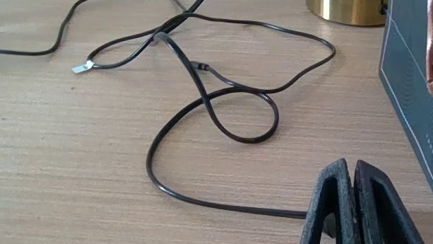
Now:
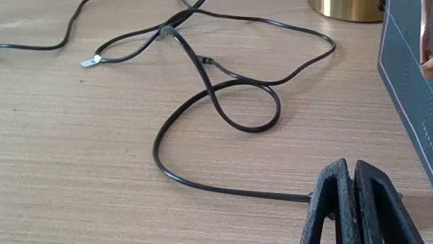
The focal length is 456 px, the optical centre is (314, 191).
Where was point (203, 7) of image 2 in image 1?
[198, 10]
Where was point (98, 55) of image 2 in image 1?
[90, 61]
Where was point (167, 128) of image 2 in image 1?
[161, 138]
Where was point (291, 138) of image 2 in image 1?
[289, 149]
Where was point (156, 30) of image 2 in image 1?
[150, 34]
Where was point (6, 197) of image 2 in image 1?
out of view
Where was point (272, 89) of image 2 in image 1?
[269, 97]
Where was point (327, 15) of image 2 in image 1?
[326, 19]
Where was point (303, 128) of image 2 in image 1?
[302, 138]
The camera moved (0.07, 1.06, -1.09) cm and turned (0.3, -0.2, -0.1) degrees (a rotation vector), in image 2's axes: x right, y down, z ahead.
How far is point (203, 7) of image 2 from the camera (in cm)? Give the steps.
In image 1: (198, 10)
Lens distortion: small
Corrected for the turn = (198, 10) rotated by (-0.3, 0.2, 0.1) degrees = (200, 13)
Disparity in y = 13 - 7 = 6 px, too small to triangulate
Depth: about 47.8 cm
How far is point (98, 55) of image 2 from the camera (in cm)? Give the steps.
In image 1: (90, 61)
Lens distortion: small
Corrected for the turn = (90, 61) rotated by (-0.3, 0.2, 0.1) degrees = (93, 63)
Disparity in y = 63 - 55 = 8 px, too small to triangulate
Depth: about 41.3 cm
